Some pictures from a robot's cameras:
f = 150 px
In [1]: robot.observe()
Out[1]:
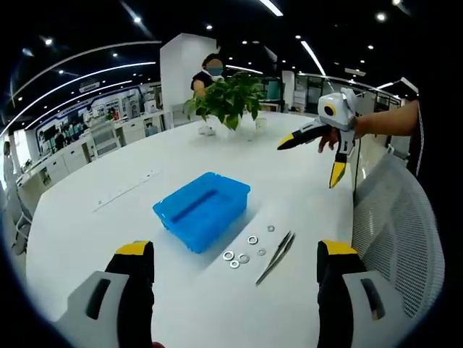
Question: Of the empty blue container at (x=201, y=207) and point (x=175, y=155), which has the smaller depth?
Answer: The empty blue container at (x=201, y=207), I think.

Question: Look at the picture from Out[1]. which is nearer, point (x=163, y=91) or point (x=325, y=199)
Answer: Point (x=325, y=199), I think.

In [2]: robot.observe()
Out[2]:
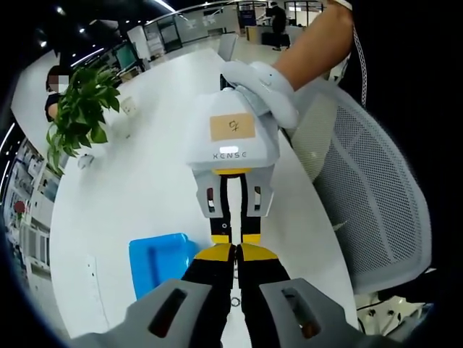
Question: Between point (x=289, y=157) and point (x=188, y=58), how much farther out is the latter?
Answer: Point (x=188, y=58) is farther by 66 cm.

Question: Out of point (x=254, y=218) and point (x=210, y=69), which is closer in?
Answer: Point (x=254, y=218), it seems.

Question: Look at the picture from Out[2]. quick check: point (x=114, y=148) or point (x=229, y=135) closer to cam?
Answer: Point (x=229, y=135), I think.

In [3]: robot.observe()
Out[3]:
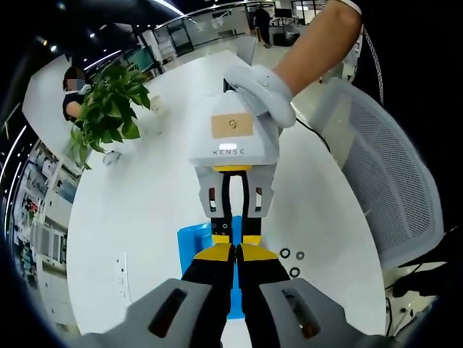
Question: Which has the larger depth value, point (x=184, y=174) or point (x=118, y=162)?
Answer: Point (x=118, y=162), by depth.

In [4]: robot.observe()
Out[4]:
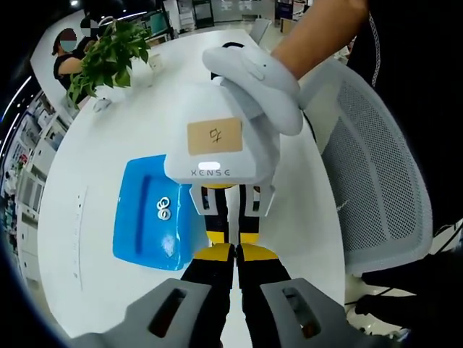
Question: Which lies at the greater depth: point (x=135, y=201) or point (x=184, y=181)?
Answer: Point (x=135, y=201) lies farther out.

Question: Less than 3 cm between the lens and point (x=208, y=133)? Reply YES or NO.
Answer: NO

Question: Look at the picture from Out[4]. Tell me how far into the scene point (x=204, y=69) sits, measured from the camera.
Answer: Estimated at 47 cm.

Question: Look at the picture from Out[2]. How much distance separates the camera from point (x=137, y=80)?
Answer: That's 93 cm.

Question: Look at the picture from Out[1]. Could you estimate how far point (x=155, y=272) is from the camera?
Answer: 19 cm.

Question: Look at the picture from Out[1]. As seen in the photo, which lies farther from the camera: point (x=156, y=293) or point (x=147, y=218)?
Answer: Probably point (x=147, y=218).

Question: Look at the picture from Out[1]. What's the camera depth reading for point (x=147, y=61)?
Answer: That's 311 cm.

